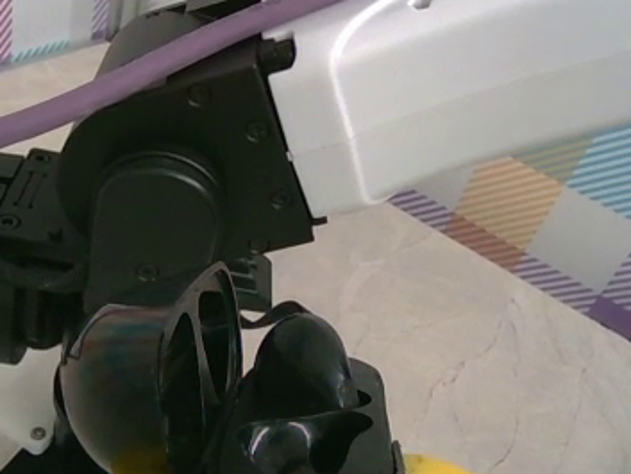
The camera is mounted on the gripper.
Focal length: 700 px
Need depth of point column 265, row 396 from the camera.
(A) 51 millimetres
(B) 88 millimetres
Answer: (B) 88 millimetres
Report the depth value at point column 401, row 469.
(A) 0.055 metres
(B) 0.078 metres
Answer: (B) 0.078 metres
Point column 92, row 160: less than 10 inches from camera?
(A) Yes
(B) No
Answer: (A) Yes
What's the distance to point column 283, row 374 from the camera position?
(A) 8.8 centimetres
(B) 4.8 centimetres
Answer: (A) 8.8 centimetres
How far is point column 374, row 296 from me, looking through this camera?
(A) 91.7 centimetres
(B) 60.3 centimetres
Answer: (B) 60.3 centimetres
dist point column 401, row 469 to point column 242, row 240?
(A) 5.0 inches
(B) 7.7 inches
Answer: (A) 5.0 inches
